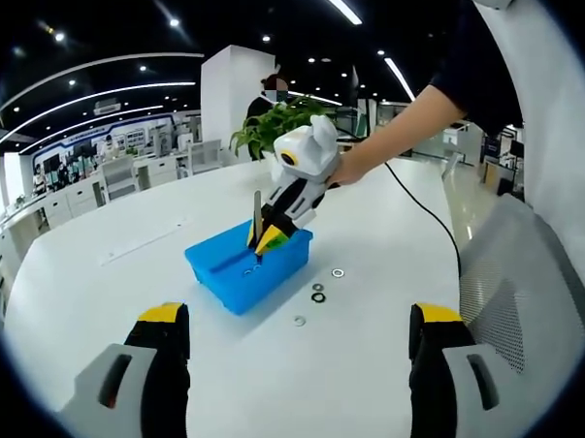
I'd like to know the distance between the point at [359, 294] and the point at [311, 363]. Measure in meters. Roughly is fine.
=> Around 0.12m.
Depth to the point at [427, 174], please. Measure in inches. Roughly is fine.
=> Its depth is about 40in.
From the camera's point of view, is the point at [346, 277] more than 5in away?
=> Yes
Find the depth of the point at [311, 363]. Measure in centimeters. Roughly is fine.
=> It's about 17cm away.
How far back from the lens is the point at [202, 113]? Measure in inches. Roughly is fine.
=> Estimated at 131in.
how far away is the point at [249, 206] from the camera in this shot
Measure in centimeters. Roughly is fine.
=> That's 57cm.
